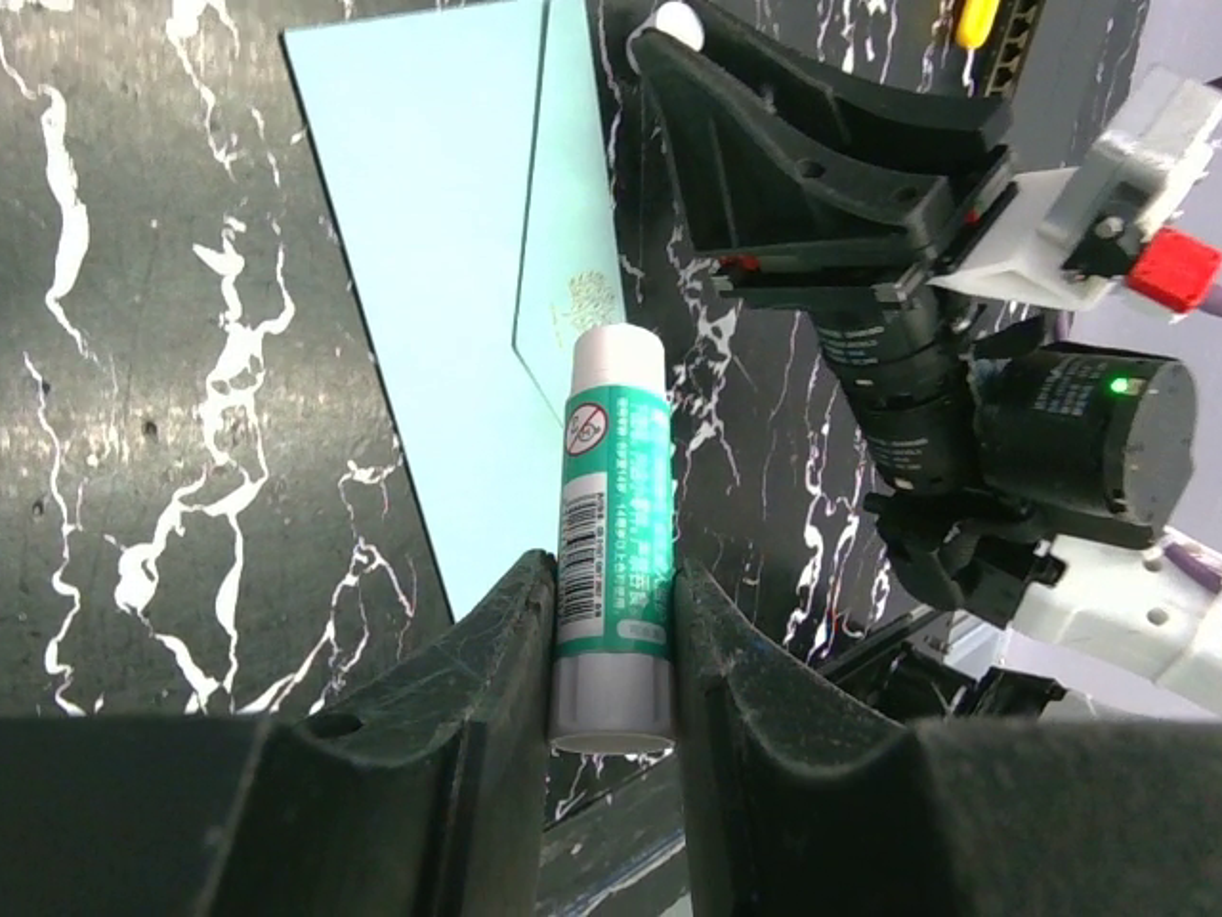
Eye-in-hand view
Actual length of the glue stick, please. Use centimeters. 7.4cm end to end.
Does the glue stick have a width larger than 3cm? Return a boolean. False
How far off is the glue stick @ <613, 591> from the envelope @ <451, 104> (centimeters)? Close to 19.9cm.
